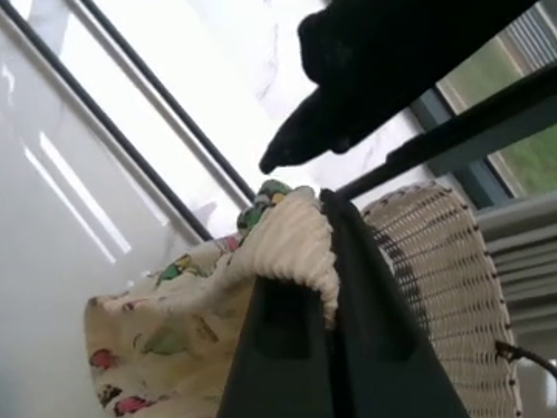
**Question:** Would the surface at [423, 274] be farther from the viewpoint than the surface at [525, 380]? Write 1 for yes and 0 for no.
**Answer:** 0

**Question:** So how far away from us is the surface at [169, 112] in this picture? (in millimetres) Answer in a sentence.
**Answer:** In this image, the depth of the surface at [169, 112] is roughly 1004 mm.

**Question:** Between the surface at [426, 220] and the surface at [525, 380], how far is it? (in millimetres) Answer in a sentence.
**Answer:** Measured point to point, the surface at [525, 380] and the surface at [426, 220] are 804 mm apart.

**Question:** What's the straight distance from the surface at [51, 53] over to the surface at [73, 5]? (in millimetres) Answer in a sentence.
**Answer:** The real-world distance between the surface at [51, 53] and the surface at [73, 5] is approximately 133 mm.

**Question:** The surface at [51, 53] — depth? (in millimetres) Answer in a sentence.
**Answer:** The surface at [51, 53] has a depth from the camera of 895 mm.

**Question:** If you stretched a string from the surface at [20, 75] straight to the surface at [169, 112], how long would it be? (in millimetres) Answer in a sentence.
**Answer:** From the surface at [20, 75] to the surface at [169, 112] it is 272 mm.

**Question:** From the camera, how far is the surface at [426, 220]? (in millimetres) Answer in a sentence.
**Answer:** In camera coordinates, the surface at [426, 220] has a depth of 770 mm.

